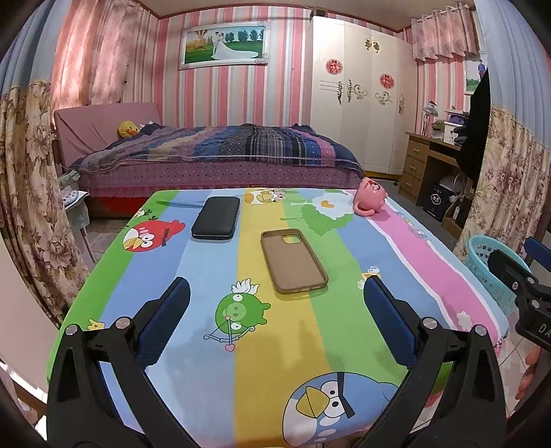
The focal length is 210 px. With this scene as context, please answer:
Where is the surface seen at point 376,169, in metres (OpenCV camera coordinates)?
(1.385, -0.684, 2.635)

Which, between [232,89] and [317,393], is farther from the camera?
[232,89]

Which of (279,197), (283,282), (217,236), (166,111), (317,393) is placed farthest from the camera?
(166,111)

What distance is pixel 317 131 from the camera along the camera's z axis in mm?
2387

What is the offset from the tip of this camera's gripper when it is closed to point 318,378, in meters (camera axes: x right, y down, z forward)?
(0.043, 0.122, 0.034)

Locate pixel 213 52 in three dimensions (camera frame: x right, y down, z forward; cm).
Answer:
(-90.1, -241.5, 229.0)

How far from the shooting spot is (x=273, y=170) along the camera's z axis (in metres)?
1.196

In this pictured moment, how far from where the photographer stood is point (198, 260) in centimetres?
32.0

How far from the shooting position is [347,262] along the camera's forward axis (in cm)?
32.8

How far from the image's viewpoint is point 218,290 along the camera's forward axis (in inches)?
10.57

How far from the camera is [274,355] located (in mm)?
190

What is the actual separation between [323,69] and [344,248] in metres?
2.528

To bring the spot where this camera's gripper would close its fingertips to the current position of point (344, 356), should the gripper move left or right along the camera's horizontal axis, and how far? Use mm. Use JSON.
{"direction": "right", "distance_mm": 74}

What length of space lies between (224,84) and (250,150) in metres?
2.158

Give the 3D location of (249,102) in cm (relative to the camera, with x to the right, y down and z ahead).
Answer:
(-37.8, -167.7, 272.5)

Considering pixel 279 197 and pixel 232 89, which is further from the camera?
pixel 232 89

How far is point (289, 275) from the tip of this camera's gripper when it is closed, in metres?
0.173

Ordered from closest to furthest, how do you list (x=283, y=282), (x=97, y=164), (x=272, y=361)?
(x=272, y=361), (x=283, y=282), (x=97, y=164)

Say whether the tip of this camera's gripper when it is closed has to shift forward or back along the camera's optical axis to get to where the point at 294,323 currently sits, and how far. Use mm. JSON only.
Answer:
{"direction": "forward", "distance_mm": 98}

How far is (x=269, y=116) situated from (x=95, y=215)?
2.549 metres

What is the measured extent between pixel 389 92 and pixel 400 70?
44.0cm

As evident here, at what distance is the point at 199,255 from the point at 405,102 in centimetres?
314.2

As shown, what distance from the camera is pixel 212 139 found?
131.1 cm

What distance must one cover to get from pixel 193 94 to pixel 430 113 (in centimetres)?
313.4

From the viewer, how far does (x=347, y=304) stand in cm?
25.3

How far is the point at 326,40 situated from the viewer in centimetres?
185.2

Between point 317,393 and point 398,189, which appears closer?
point 317,393
